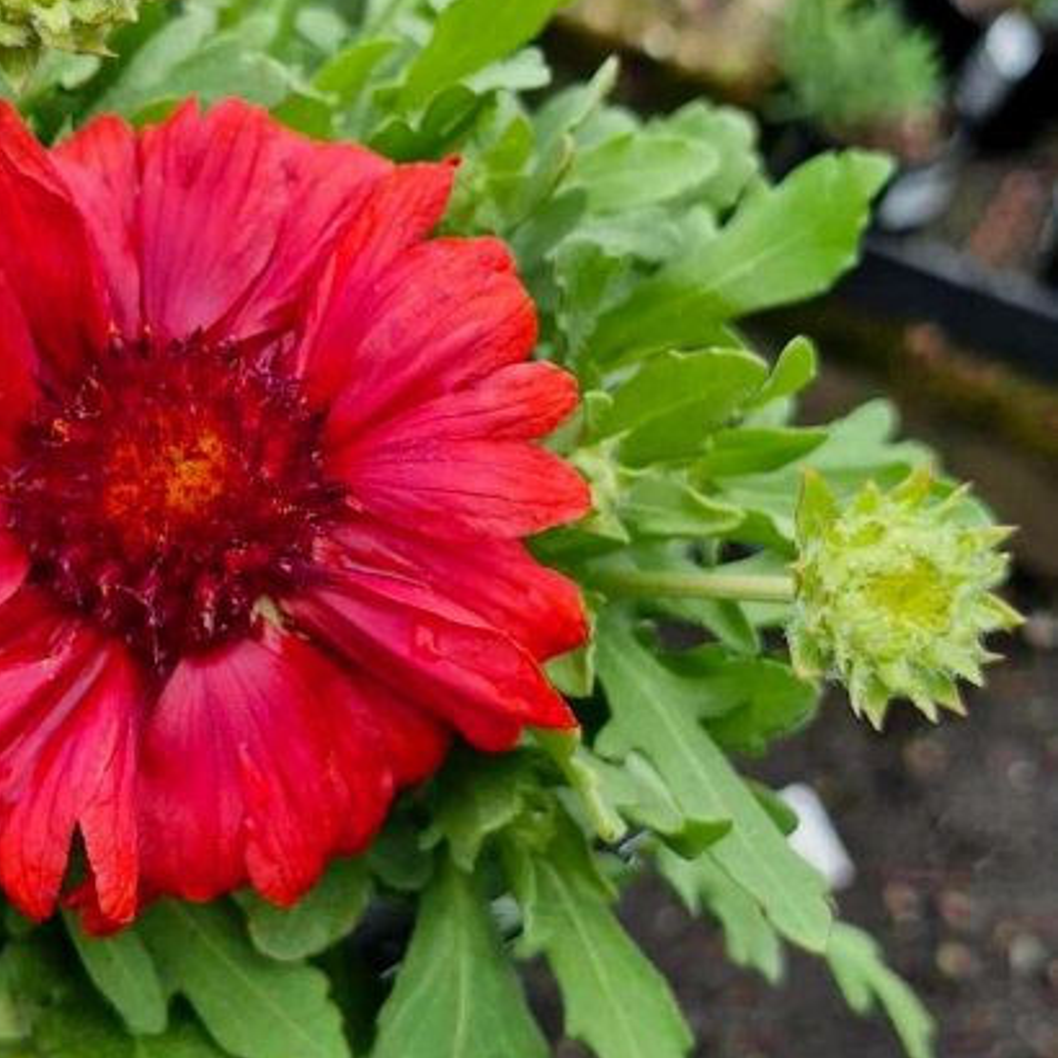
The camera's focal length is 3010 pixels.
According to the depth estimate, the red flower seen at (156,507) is 12 in from the camera.
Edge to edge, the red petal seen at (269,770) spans 1 in.
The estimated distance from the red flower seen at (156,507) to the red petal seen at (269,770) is 1 in.
